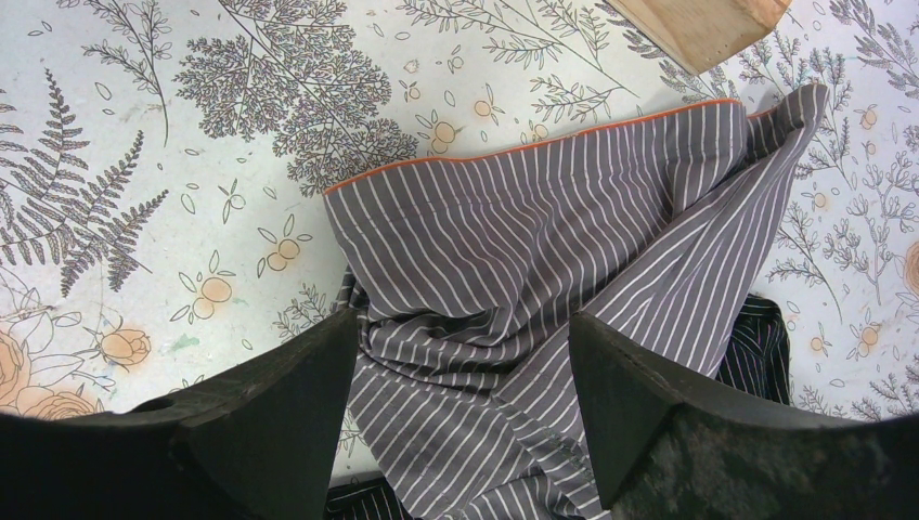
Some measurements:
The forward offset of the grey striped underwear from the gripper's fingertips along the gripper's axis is 9 centimetres.
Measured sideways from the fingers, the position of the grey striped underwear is 8 centimetres to the right.
